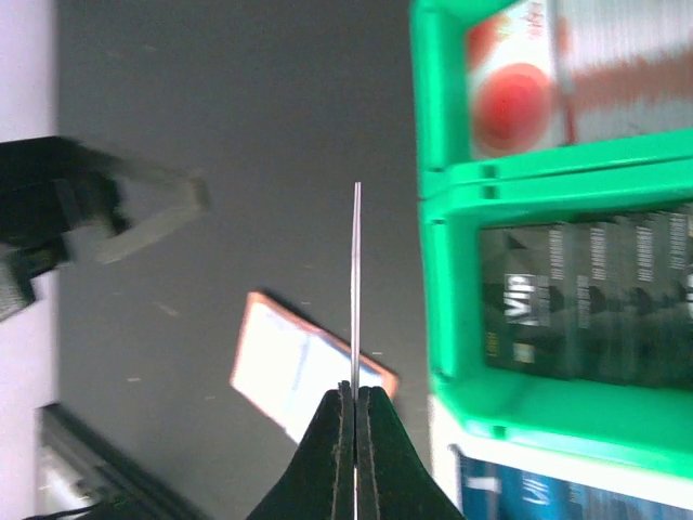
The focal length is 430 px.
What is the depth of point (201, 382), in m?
0.459
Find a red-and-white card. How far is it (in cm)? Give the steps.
Location: (541, 87)
Edge pixels: (466, 82), (557, 75)
Size in pixels = √((557 - 466)² + (82 - 75)²) = 91 px
Actual size ≈ 5.2 cm
Depth = focal length × actual size / size in pixels = 430 × 5.2 / 91 = 24.6 cm
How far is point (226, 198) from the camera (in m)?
0.416
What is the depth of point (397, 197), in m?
0.308
